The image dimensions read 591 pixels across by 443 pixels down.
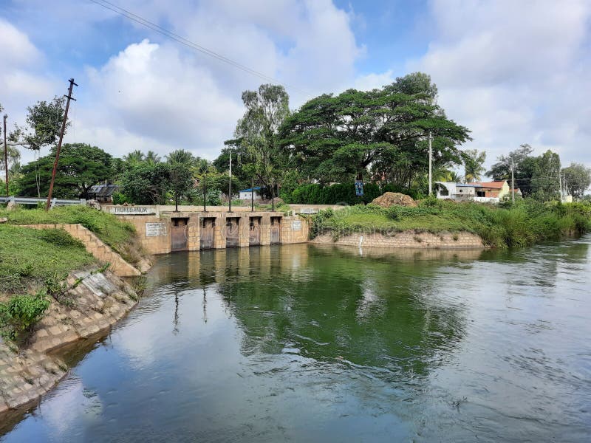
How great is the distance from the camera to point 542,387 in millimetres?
9961

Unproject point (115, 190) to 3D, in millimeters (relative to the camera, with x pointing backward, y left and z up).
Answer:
(-62031, 27146, 4738)

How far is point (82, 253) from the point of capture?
57.8 feet

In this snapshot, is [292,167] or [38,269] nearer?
[38,269]

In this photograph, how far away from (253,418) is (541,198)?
7953 centimetres

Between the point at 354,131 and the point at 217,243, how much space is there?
86.6 ft

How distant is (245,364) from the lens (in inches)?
444

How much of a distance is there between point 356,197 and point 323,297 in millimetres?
36847

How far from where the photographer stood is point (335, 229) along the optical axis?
1692 inches

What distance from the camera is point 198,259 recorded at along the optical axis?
3039 cm

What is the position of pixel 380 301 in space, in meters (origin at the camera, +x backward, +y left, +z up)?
(-18.20, -3.75, -3.55)

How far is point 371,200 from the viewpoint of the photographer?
177ft

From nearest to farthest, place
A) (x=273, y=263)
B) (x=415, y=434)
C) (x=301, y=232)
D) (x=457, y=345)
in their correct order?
(x=415, y=434)
(x=457, y=345)
(x=273, y=263)
(x=301, y=232)

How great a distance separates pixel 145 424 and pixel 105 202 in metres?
59.3

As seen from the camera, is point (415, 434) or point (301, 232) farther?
point (301, 232)

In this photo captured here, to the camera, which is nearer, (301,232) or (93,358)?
(93,358)

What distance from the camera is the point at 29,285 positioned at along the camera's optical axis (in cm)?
1152

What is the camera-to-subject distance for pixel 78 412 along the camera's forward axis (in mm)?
8555

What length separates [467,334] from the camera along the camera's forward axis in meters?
13.9

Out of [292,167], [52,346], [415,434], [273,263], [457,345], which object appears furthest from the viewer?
[292,167]

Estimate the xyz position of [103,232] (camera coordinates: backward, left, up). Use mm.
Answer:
(-22188, 10348, -578)

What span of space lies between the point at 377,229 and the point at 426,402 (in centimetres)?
3199

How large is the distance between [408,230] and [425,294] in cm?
2070
